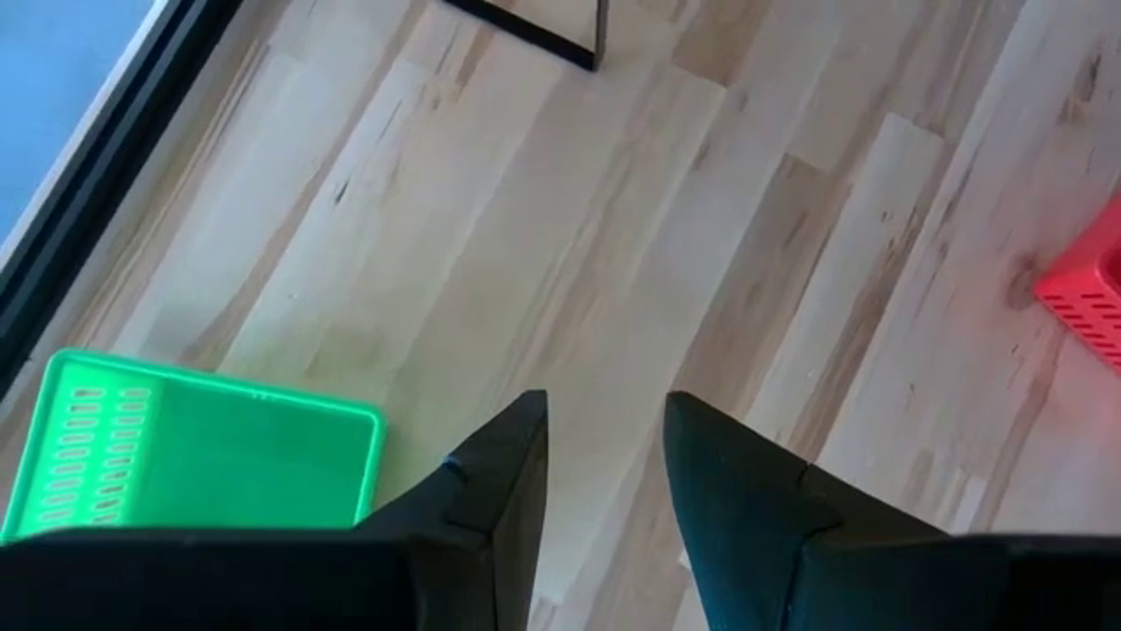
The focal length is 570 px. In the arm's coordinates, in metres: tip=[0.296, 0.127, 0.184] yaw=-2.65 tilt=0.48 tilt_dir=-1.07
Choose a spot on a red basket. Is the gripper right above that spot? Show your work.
Red basket: pixel (1079, 286)
Spot straight below the gripper: (586, 405)
Gap right in the picture ~ 0.240 m
Gap up in the picture ~ 0.056 m
Picture right, in the arm's axes = (cos(yaw), sin(yaw)) = (cos(-2.65), sin(-2.65)) = (-0.882, -0.472)
Picture up, in the arm's axes = (-sin(yaw), cos(yaw)) = (0.472, -0.882)
Move = gap right * picture right + gap up * picture up = 0.240 * (-0.882, -0.472) + 0.056 * (0.472, -0.882) = (-0.185, -0.163) m
New position = tip + move = (0.296, 0.127) + (-0.185, -0.163) = (0.111, -0.036) m
Length of the move = sqrt((-0.185)**2 + (-0.163)**2) = 0.247 m
Lined up (within 0.02 m)? 0.247 >= 0.02, so no
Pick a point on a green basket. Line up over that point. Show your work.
Green basket: pixel (172, 447)
Spot straight below the gripper: (586, 405)
Gap right in the picture ~ -0.222 m
Gap up in the picture ~ -0.023 m
Picture right, in the arm's axes = (cos(yaw), sin(yaw)) = (cos(-2.65), sin(-2.65)) = (-0.882, -0.472)
Picture up, in the arm's axes = (-sin(yaw), cos(yaw)) = (0.472, -0.882)
Move = gap right * picture right + gap up * picture up = -0.222 * (-0.882, -0.472) + (-0.023) * (0.472, -0.882) = (0.185, 0.125) m
New position = tip + move = (0.296, 0.127) + (0.185, 0.125) = (0.481, 0.252) m
Length of the move = sqrt(0.185**2 + 0.125**2) = 0.223 m
Lined up already (within 0.02 m)? 0.223 >= 0.02, so no
